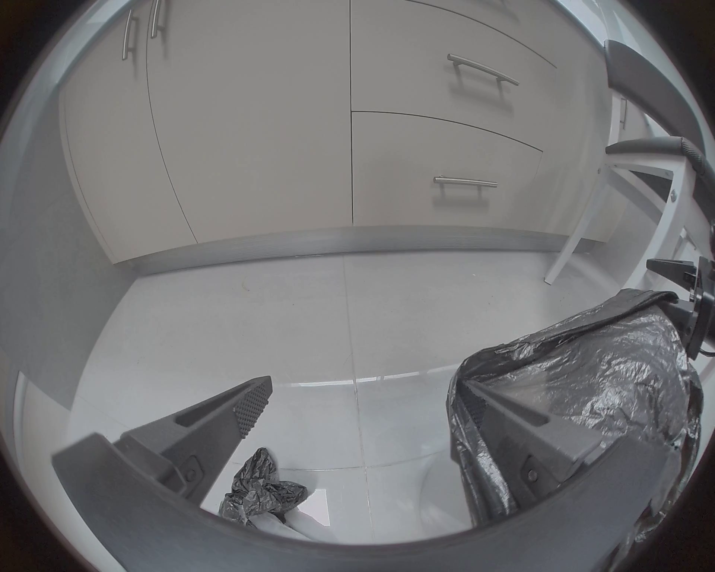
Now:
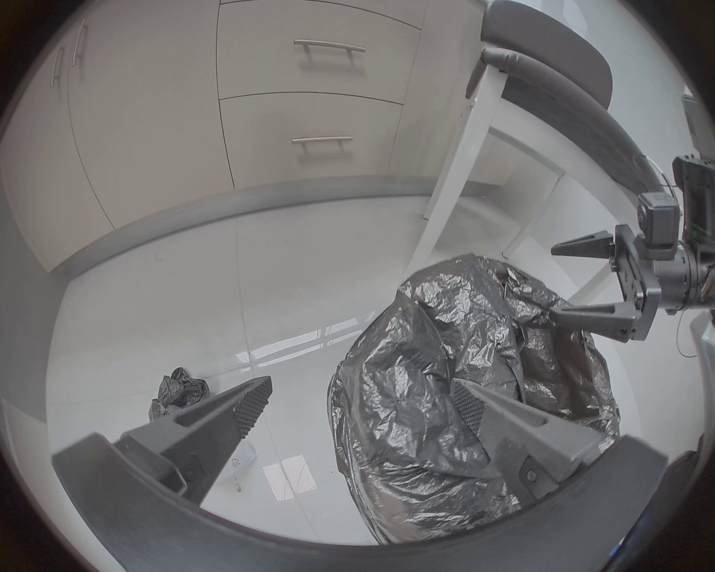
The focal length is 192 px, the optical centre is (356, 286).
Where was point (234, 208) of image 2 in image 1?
[342, 245]
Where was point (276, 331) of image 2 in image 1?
[402, 427]
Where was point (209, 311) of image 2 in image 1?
[310, 380]
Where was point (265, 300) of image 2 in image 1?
[388, 380]
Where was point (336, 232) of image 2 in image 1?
[463, 294]
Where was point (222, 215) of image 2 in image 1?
[327, 250]
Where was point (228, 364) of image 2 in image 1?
[334, 460]
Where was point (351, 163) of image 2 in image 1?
[485, 212]
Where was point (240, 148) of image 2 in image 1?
[369, 177]
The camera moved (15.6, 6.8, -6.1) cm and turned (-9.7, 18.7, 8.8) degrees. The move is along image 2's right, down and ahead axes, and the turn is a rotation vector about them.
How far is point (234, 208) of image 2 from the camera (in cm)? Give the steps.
Match in image 1: (342, 245)
Lens distortion: too large to triangulate
Estimated depth ≈ 50.3 cm
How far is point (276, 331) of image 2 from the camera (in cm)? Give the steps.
Match in image 1: (402, 427)
Lens distortion: too large to triangulate
Estimated depth ≈ 33.3 cm
